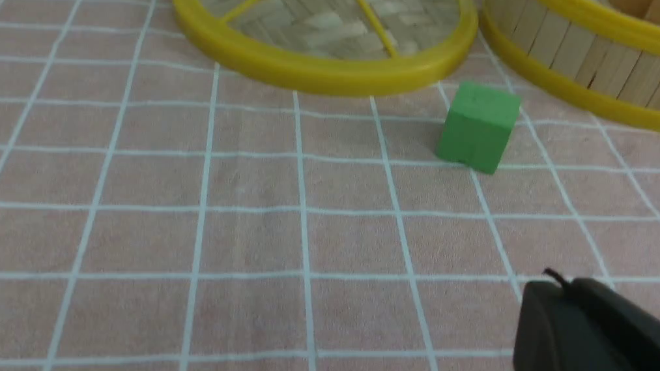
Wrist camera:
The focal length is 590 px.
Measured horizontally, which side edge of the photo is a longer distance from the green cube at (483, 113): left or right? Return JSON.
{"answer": "left"}
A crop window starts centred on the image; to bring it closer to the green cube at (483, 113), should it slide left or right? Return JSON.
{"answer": "right"}
